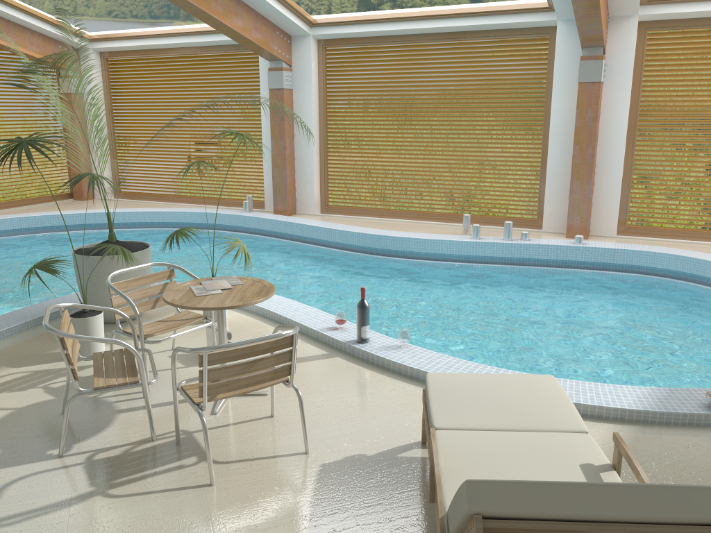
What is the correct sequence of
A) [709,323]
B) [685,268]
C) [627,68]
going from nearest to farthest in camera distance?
1. [709,323]
2. [685,268]
3. [627,68]

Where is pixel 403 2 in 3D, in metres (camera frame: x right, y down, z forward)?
(1.33, -7.30, 17.01)

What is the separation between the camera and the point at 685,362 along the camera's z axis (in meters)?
5.22

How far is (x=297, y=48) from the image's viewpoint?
1047 cm

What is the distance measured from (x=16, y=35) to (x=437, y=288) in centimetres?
929

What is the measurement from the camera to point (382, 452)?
3.39m

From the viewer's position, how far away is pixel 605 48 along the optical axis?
27.8 feet

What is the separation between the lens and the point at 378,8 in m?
17.1

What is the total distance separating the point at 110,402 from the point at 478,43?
8.01 metres

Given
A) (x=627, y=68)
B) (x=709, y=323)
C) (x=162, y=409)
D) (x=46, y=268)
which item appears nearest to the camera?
(x=162, y=409)

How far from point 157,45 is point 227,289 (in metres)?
9.41

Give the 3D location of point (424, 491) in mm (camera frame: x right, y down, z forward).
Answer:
(341, 1113, 3043)

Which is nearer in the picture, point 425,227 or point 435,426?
point 435,426

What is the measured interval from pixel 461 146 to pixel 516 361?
5645 millimetres

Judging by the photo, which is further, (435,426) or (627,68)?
(627,68)

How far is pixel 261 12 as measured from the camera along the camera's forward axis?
9.52 metres

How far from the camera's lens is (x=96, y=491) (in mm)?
3054

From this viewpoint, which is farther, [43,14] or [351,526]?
[43,14]

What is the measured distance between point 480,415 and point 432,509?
0.50 meters

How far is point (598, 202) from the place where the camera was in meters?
9.02

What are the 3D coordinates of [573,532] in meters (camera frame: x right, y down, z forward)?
(0.59, 0.72, 1.66)

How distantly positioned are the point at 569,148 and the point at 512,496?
8215 mm

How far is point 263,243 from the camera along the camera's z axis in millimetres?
9945
